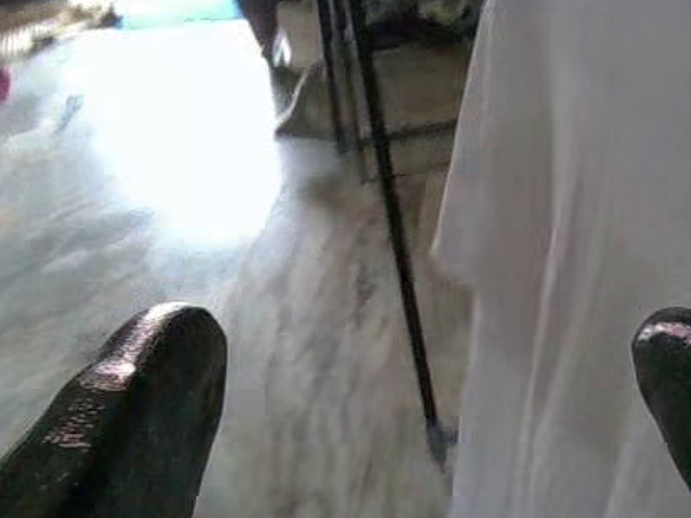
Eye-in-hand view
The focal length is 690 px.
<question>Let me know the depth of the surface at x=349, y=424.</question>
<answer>95.8 centimeters</answer>
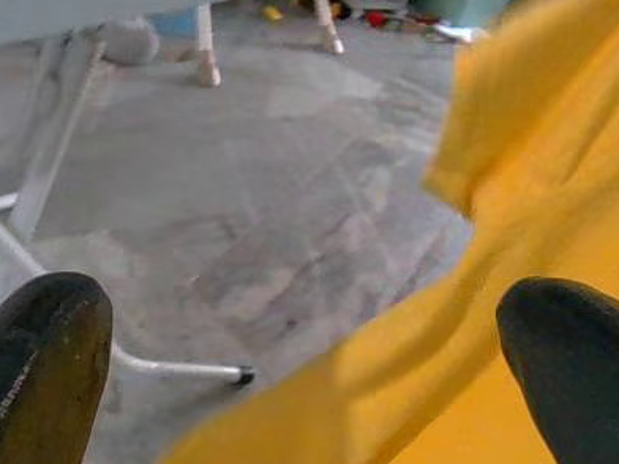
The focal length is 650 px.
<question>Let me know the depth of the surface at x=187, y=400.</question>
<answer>90.3 centimeters</answer>
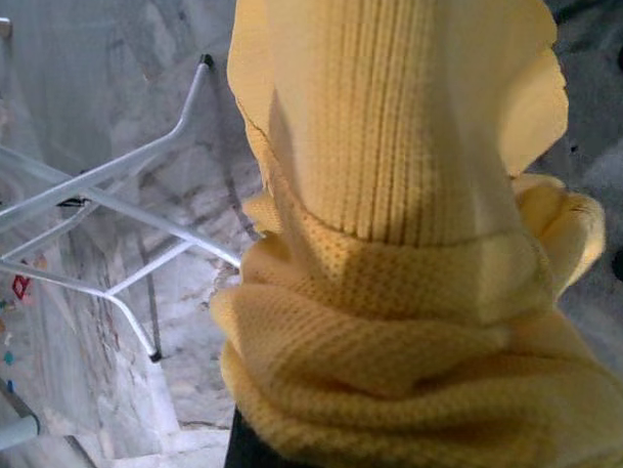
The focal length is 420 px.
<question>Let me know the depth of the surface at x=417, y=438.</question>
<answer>6.2 centimeters</answer>
